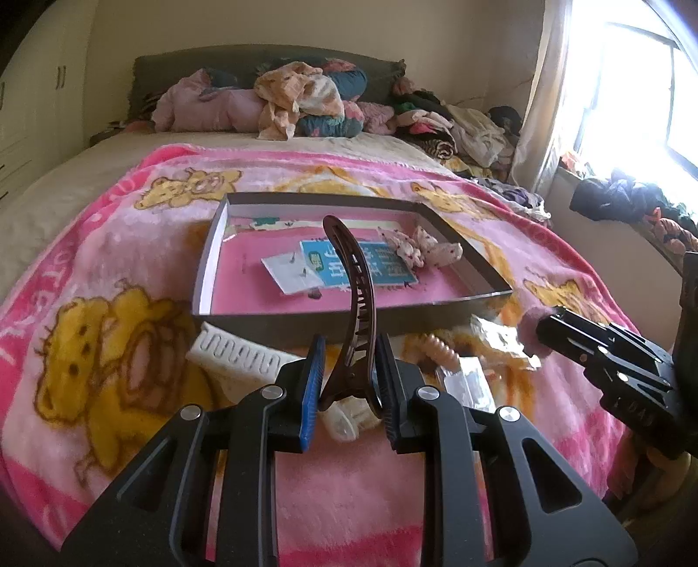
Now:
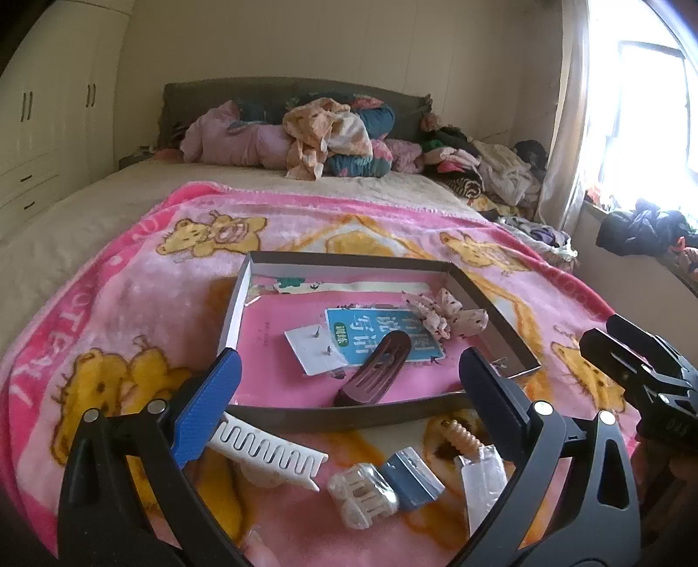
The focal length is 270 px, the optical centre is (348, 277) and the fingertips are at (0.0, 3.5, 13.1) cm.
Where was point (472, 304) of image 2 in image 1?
[445, 241]
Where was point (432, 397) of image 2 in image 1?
[408, 306]
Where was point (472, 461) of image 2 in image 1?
[454, 372]
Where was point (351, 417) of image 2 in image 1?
[330, 324]
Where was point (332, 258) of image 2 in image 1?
[305, 197]
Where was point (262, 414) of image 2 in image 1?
[241, 322]
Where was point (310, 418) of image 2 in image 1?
[289, 325]
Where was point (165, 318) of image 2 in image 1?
[146, 259]
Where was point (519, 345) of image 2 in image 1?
[491, 274]
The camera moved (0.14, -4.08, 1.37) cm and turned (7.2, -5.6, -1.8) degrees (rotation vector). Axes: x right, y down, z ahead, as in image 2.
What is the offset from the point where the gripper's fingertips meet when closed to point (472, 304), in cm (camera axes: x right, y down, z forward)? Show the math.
In image 1: (445, 241)
Lens distortion: too large to triangulate
Estimated depth: about 33.7 cm
Right of the camera: about 16.9 cm
Down from the camera: about 3.7 cm
From the fingertips = (right, down, depth) - fingertips = (16.9, 3.7, 33.7) - (0.0, 3.5, 13.1) = (16.9, 0.2, 20.6) cm
Between the fingers? no
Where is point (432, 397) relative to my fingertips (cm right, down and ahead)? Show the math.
In image 1: (408, 306)
Lens distortion: too large to triangulate
Estimated depth: about 17.7 cm
Right of the camera: about 6.2 cm
Down from the camera: about 8.9 cm
From the fingertips = (right, down, depth) - fingertips = (6.2, 8.9, 17.7) - (0.0, 3.5, 13.1) = (6.2, 5.4, 4.6) cm
Between the fingers? no
